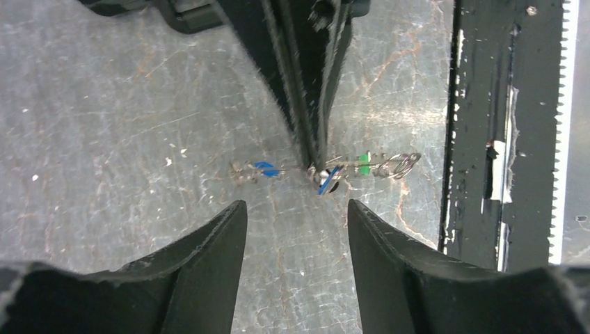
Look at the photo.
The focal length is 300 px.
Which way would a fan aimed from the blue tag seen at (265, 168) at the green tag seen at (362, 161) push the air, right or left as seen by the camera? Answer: Right.
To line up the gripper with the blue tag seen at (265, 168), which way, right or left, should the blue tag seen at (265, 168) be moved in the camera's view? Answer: Right.
